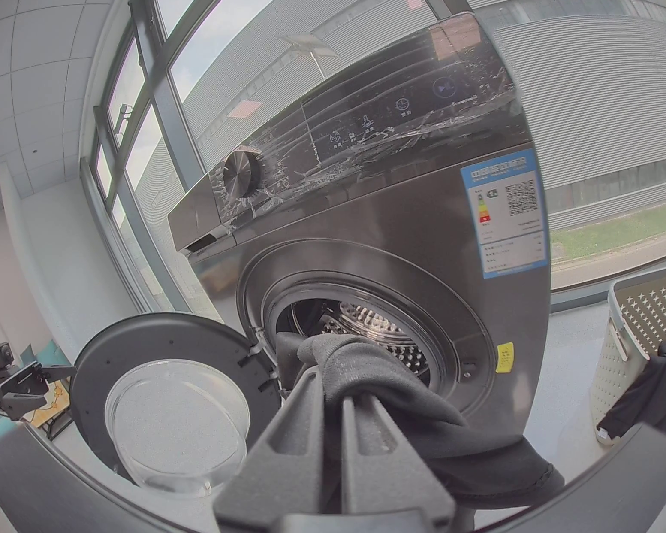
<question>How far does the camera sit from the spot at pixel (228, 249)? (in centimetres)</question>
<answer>34.2 cm.</answer>
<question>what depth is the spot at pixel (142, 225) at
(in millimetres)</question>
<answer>1995 mm.</answer>
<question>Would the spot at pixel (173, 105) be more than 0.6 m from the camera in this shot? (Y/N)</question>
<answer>Y.</answer>
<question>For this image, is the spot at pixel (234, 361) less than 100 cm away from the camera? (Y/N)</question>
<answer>Y.</answer>
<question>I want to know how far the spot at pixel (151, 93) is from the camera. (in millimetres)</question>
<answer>916 mm.</answer>
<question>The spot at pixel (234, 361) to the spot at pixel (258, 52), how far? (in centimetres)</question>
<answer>126.3 cm.</answer>
